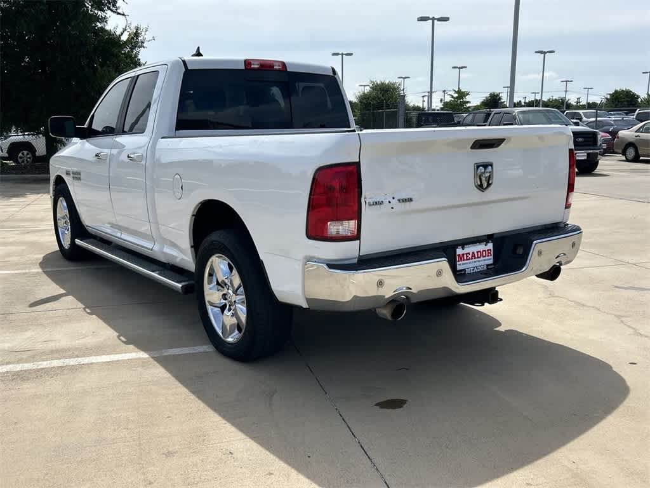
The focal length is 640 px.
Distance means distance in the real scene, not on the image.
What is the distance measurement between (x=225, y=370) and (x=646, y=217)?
8.20 meters

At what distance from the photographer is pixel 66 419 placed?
135 inches

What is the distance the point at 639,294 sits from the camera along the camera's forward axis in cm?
571

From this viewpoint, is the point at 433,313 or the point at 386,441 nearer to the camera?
the point at 386,441

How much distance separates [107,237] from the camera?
5.99 meters

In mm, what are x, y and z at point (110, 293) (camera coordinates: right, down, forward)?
(-1992, 456, 5902)

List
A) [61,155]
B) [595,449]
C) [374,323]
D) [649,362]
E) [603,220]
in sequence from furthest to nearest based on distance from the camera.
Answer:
[603,220], [61,155], [374,323], [649,362], [595,449]

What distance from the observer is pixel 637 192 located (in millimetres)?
13344

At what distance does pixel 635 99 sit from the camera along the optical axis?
6825 cm

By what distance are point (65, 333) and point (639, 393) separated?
3.94 meters

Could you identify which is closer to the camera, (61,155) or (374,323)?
(374,323)

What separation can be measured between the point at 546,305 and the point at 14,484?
4.22 metres

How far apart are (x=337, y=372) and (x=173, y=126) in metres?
2.25

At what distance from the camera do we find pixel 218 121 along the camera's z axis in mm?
5004

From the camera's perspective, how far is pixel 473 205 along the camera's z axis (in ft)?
12.5

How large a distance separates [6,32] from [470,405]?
19.0 meters

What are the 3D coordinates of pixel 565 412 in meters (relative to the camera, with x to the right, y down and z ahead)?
(1.31, 0.92, 3.46)

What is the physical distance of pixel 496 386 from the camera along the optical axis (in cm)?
382

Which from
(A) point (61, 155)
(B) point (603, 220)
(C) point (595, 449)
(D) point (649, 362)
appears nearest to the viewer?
(C) point (595, 449)

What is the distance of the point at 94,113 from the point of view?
6449 mm

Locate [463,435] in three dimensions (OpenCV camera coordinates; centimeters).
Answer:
(70, 97, 322)

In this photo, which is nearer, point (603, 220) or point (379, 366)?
point (379, 366)

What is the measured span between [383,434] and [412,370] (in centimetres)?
92
